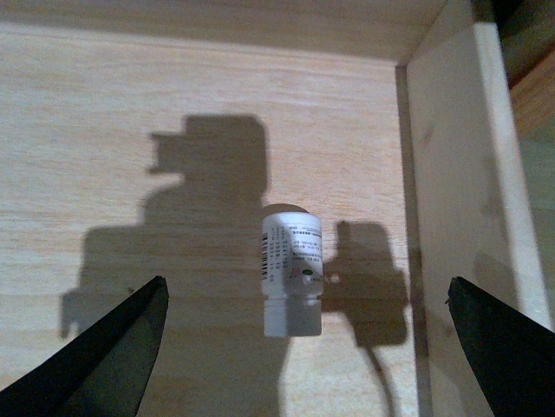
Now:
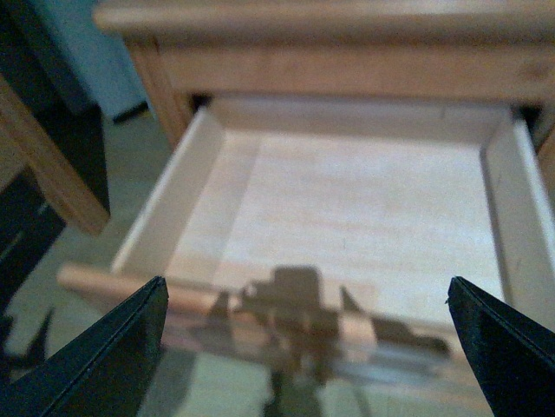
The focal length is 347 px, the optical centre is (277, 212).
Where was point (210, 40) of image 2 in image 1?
out of view
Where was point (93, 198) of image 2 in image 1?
out of view
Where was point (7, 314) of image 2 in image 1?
out of view
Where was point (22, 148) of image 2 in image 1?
out of view
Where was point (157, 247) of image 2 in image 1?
out of view
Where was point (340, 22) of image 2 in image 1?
out of view
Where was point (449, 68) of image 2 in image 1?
out of view
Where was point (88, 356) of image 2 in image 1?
on the gripper
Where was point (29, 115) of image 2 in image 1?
out of view
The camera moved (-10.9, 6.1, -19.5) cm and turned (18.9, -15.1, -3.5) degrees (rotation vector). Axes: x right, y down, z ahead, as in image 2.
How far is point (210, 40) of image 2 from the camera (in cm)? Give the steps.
In image 1: out of view, so can't triangulate
Depth by eye ≈ 32.1 cm
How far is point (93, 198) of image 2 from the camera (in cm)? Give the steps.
In image 1: out of view, so can't triangulate
Depth by eye ≈ 80.2 cm
